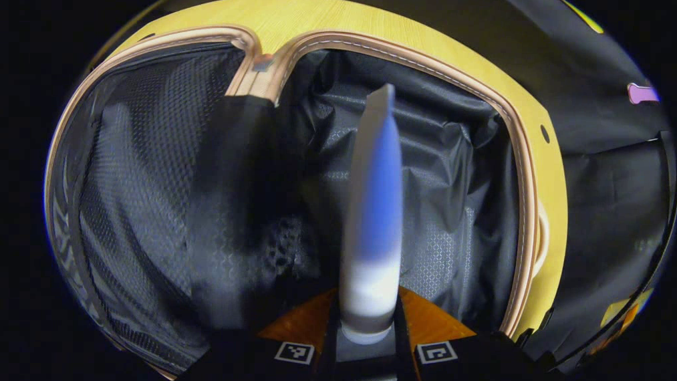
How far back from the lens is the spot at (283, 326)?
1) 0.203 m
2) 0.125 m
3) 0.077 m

3

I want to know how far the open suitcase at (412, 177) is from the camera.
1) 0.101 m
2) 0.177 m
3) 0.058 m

2

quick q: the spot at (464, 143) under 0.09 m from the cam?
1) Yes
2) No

2

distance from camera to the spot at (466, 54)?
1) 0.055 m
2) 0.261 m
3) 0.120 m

2

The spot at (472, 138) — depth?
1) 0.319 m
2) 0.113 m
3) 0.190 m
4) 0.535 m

3

